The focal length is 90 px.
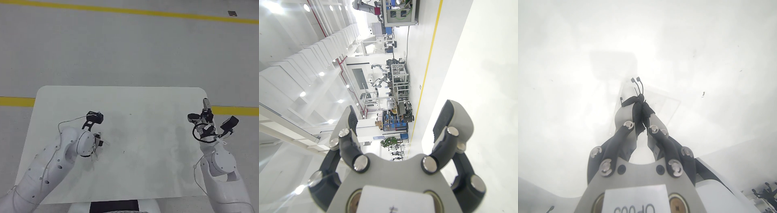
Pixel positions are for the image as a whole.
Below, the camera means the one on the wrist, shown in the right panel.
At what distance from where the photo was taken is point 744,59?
0.539ft

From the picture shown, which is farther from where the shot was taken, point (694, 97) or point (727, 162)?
point (727, 162)

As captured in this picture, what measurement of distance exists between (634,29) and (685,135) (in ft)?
0.80

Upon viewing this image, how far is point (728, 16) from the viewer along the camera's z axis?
0.440ft

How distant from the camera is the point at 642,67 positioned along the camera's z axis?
150 millimetres

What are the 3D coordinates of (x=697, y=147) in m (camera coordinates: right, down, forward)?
(0.157, 0.118, 0.257)

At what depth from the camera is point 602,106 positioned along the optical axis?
17.2 cm

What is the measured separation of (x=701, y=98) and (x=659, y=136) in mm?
159

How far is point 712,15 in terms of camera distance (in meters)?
0.13

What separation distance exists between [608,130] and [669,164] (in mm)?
165

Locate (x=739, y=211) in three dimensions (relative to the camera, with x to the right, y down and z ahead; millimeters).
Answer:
(235, 259, 219)

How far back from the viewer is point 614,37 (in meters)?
0.13

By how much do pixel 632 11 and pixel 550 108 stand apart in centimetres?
20.4

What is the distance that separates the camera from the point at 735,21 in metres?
0.14

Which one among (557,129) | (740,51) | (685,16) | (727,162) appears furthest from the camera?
(727,162)

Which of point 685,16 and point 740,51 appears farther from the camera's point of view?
point 740,51

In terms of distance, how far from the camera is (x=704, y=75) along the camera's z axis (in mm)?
169
